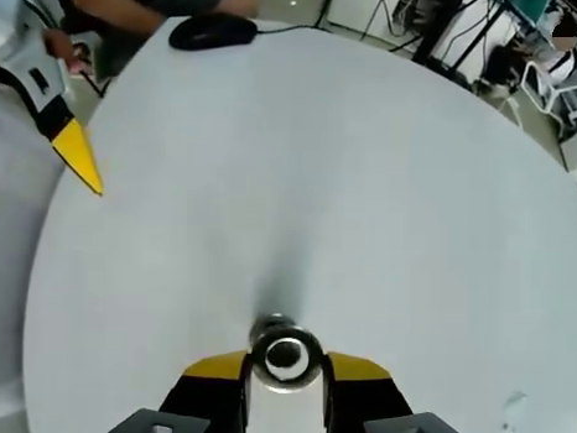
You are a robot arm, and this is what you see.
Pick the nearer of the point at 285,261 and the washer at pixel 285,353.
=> The washer at pixel 285,353.
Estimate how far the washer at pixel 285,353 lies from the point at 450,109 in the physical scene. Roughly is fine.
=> 36 cm.
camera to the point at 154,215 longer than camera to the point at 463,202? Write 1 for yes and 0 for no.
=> 0
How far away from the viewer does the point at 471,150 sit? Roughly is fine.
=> 28 cm.
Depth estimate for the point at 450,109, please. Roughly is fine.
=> 29 cm.
